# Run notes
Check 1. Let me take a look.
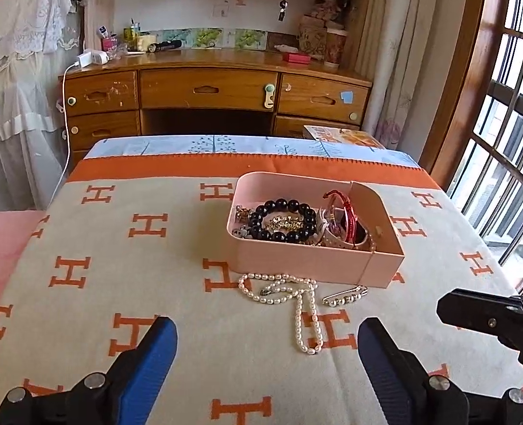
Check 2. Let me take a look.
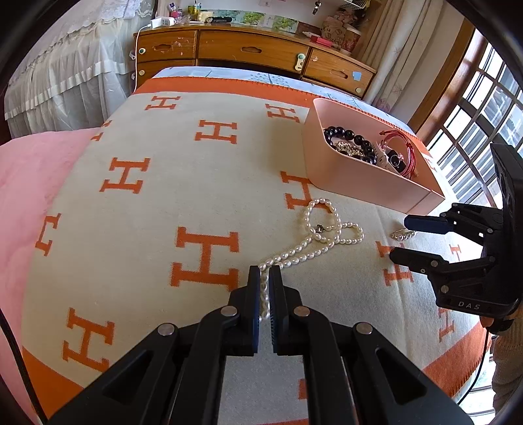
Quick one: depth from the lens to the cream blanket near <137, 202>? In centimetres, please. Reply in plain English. 14.3 cm, roughly.
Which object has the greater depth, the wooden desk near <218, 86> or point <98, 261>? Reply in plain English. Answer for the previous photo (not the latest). The farther one is the wooden desk near <218, 86>.
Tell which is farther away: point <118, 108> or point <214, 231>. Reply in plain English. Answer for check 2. Point <118, 108>, it's more distant.
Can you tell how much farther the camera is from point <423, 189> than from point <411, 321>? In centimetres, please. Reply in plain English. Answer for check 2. The gap is 3.3 cm.
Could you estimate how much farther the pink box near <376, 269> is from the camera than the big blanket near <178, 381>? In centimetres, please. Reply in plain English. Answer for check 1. Roughly 7.9 cm farther from the camera.
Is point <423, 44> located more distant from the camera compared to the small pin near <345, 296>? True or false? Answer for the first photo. True
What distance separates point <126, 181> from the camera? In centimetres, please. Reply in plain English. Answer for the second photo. Around 15.2 cm.
